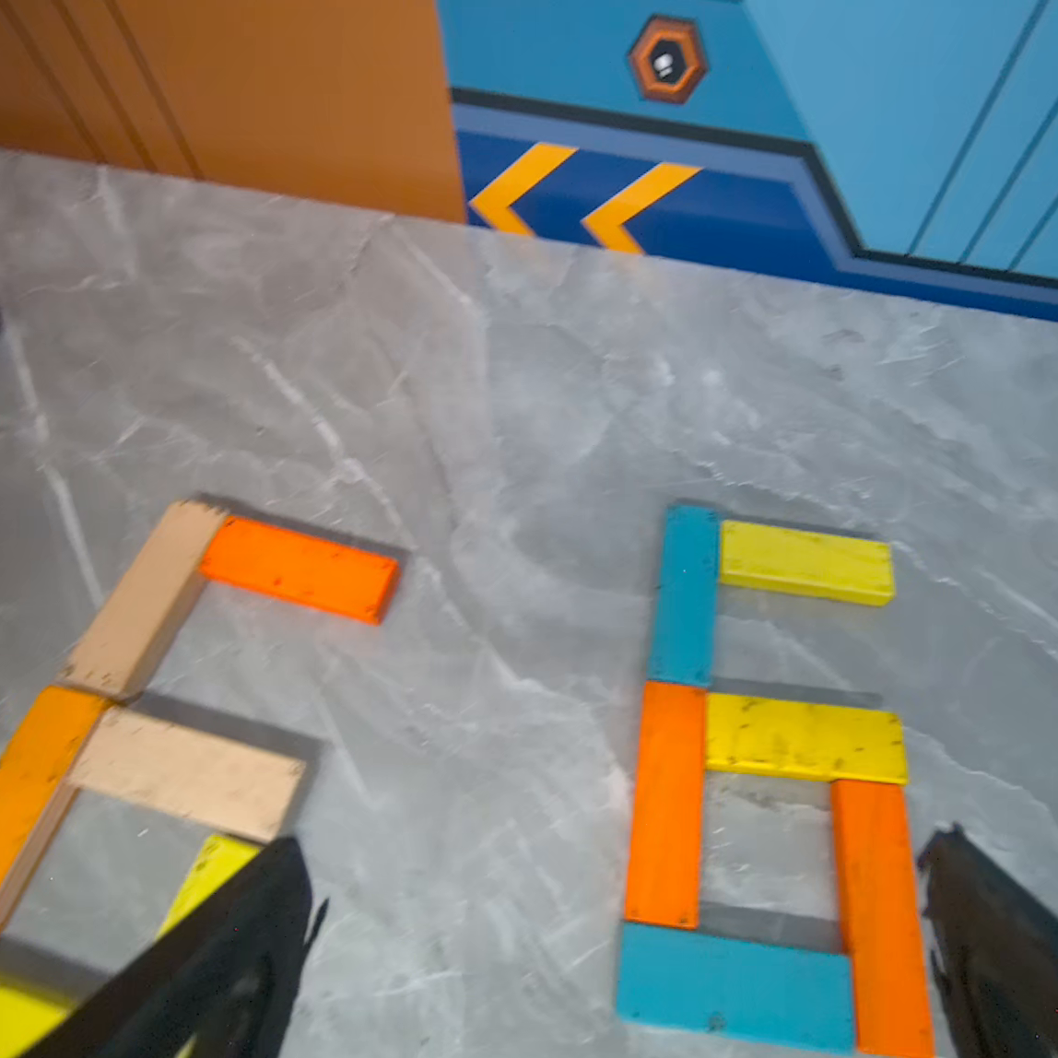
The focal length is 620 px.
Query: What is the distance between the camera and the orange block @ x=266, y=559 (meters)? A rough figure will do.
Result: 0.30m
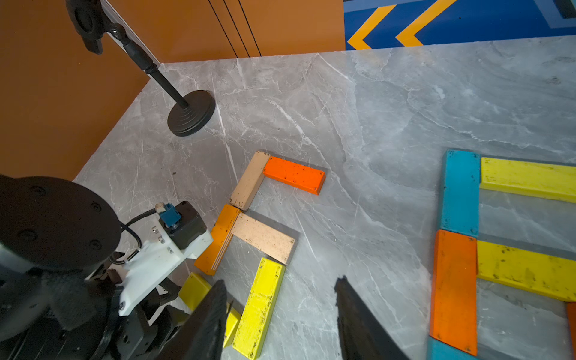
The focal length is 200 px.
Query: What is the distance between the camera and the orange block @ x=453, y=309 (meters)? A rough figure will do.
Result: 0.17m
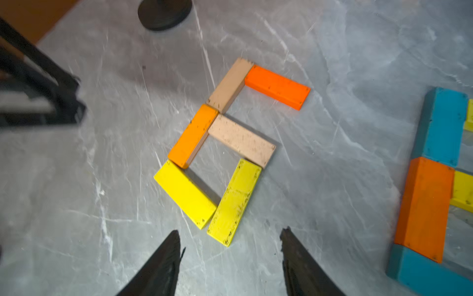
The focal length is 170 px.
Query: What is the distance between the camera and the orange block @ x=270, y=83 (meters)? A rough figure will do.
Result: 0.24m
